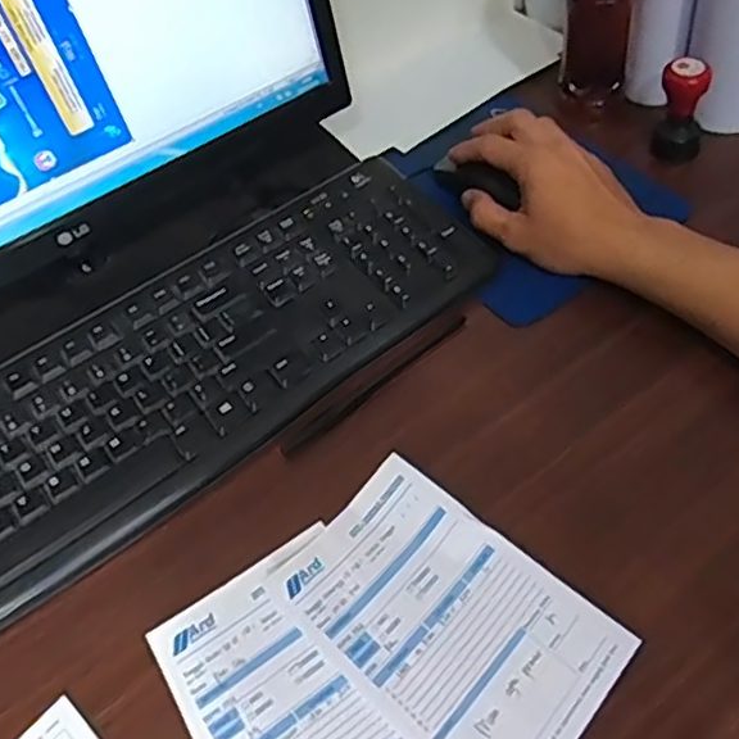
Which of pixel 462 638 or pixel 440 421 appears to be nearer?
pixel 462 638

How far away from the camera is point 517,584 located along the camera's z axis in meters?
0.403

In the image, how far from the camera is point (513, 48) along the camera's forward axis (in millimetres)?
702

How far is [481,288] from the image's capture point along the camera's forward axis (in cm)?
52.5

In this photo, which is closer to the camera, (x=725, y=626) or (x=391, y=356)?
(x=725, y=626)

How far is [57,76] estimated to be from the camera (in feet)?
1.433

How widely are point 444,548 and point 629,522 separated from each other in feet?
0.340

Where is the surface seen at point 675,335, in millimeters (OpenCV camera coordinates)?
(194, -22, 476)

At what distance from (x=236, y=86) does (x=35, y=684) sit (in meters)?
0.479

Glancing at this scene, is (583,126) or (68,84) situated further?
(583,126)

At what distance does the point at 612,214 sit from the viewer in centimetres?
48.6

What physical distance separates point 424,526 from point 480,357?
0.119 meters

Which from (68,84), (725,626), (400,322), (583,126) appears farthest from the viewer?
(583,126)

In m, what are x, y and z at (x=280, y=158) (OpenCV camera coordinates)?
(-0.072, -0.172, 0.616)

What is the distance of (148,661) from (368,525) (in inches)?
5.08

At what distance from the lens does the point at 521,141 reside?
52.8 cm

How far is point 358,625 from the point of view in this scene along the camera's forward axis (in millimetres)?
405

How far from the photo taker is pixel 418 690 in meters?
0.382

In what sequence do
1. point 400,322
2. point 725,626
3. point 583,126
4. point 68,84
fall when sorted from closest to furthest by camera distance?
point 725,626, point 68,84, point 400,322, point 583,126

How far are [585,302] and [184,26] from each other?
16.39 inches

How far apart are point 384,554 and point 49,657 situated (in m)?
0.178

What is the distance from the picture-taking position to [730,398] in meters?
0.456

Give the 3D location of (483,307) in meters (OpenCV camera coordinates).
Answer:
(0.078, -0.043, 0.518)
